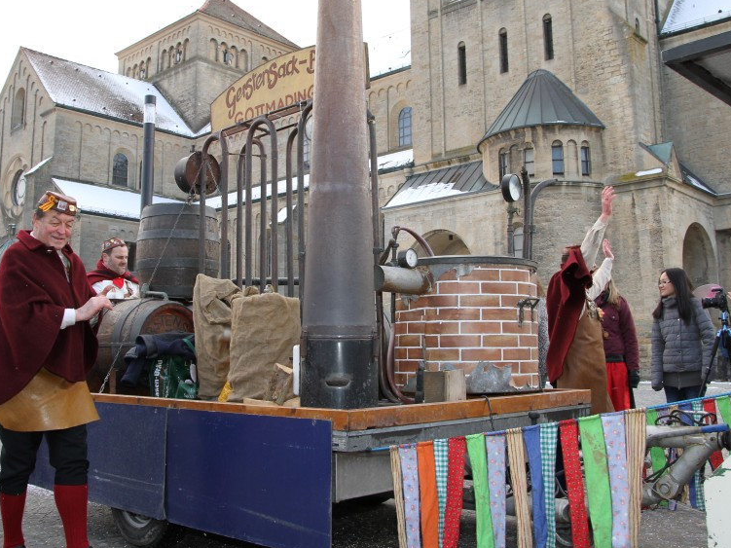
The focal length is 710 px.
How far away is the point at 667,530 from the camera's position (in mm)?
4390

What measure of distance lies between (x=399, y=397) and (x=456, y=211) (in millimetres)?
19457

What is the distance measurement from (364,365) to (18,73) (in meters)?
43.1

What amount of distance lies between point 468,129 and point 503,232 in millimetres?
5240

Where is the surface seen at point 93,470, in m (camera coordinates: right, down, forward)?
(-1.60, 1.16, 4.20)

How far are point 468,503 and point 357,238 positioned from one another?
6.82 ft

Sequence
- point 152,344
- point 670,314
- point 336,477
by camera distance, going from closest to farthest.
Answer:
1. point 336,477
2. point 152,344
3. point 670,314

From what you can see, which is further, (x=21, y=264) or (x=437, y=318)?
(x=437, y=318)

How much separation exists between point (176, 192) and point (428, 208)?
21.8 metres

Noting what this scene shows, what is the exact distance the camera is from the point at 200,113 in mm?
41956

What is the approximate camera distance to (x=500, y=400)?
12.6 feet

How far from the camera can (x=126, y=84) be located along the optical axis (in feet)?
142

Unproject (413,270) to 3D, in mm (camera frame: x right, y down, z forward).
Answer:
(270, -22, 4065)

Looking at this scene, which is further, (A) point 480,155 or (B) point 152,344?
(A) point 480,155

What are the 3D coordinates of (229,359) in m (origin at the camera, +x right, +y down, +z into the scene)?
(-0.81, 0.51, 4.24)

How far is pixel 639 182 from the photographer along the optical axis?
2089cm

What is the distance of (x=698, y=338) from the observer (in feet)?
21.2

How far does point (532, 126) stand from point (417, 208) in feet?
15.7

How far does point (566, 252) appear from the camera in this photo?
4710 mm

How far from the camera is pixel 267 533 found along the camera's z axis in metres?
3.17

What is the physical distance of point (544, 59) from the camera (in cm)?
2388

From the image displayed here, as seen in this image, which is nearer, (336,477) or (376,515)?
(336,477)

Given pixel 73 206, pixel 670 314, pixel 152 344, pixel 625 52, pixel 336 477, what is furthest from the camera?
pixel 625 52
